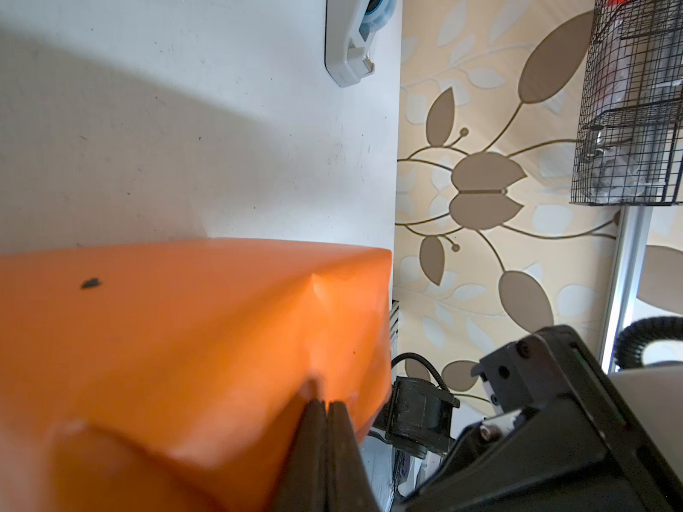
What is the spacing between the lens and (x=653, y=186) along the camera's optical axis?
389 millimetres

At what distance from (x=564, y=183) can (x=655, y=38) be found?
0.208 metres

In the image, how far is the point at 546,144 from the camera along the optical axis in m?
0.556

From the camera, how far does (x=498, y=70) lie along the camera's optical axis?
57.0 cm

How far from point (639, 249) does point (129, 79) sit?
717 millimetres

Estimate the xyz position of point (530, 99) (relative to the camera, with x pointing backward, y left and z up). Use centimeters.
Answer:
(-55.6, -35.5, 27.7)

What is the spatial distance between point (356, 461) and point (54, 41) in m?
0.193

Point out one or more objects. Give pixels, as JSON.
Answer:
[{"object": "orange paper", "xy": [141, 354]}]

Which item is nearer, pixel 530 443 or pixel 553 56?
pixel 530 443

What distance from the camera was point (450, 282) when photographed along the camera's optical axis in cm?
67.4

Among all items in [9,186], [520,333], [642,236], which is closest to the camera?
[9,186]

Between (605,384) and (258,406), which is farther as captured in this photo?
(605,384)

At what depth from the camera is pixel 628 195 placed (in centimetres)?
40.3

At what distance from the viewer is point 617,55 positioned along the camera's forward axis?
401mm

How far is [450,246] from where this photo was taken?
661mm

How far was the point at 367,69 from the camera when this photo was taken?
0.328 m

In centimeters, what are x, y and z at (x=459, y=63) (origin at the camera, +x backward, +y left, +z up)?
(-59.5, -24.1, 36.8)

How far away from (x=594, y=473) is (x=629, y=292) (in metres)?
0.577
